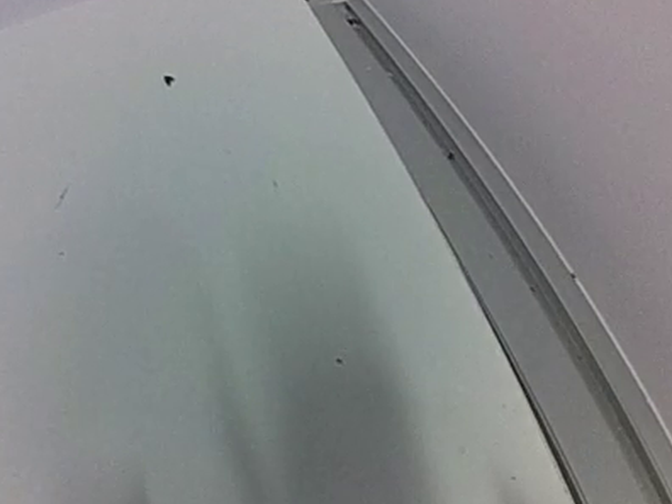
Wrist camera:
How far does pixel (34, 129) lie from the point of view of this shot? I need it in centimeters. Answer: 25.9 centimeters
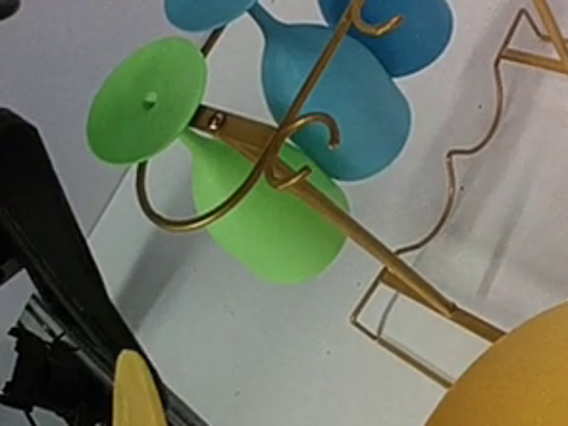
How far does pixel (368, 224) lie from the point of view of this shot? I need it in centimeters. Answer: 65.0 centimeters
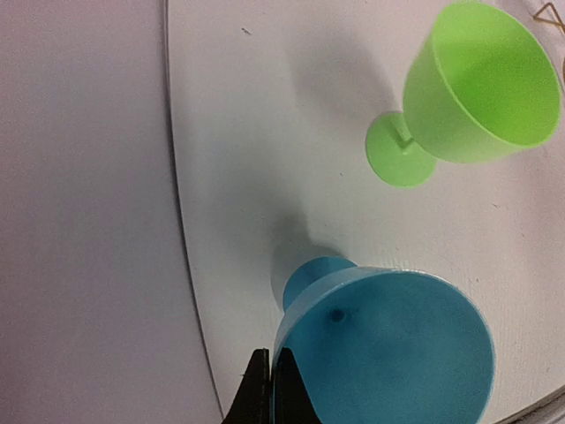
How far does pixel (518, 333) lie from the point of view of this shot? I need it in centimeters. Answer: 24.4 centimeters
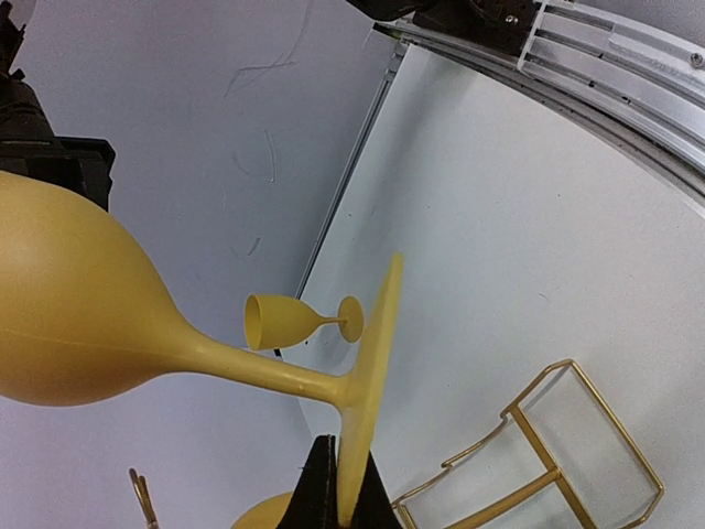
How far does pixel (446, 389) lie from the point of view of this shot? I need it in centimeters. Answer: 41.5 centimeters
